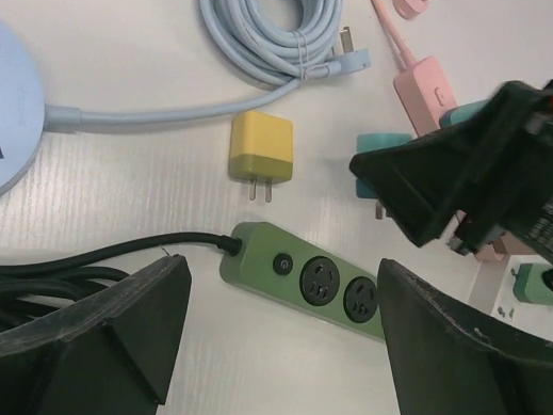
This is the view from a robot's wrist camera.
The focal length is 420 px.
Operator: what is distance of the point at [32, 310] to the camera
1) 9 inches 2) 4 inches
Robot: 1
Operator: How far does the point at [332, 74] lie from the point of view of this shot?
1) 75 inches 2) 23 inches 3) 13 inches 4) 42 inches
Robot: 3
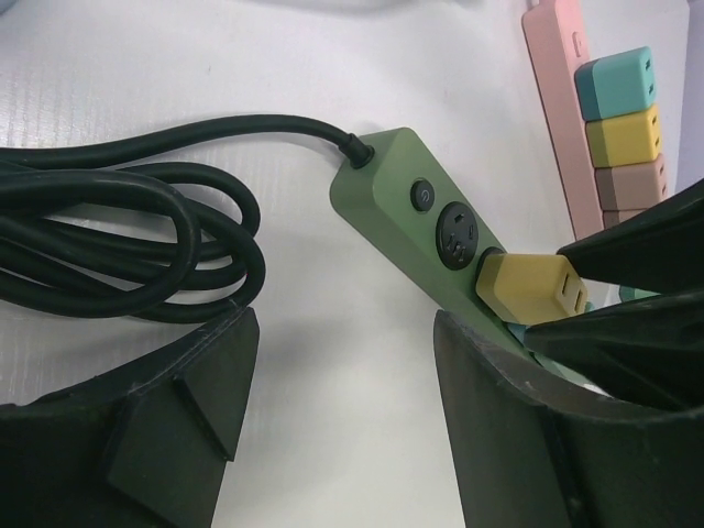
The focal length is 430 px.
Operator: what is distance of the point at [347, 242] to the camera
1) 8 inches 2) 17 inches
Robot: 1
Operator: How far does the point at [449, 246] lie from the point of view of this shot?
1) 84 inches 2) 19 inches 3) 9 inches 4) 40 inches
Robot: 3
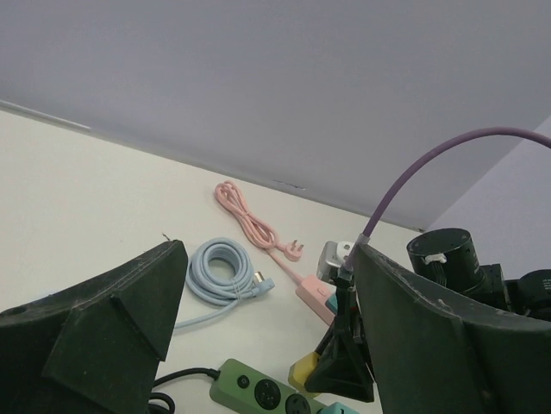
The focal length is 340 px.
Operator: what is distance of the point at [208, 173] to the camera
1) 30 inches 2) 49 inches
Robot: 1
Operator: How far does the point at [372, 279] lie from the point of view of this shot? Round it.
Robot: 5 inches
